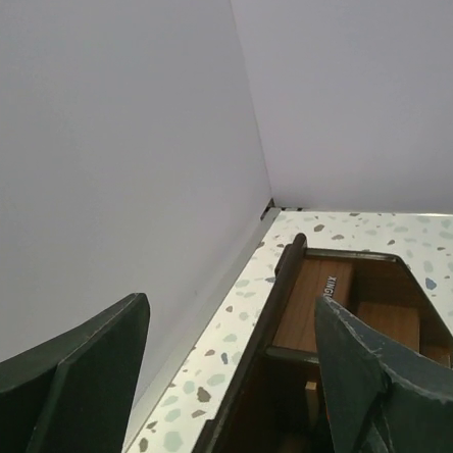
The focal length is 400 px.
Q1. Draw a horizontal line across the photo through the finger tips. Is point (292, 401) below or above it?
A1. below

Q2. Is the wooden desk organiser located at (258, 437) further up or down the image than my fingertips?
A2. down

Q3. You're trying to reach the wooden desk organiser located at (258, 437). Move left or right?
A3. right

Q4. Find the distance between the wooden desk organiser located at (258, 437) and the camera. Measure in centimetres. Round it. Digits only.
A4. 23

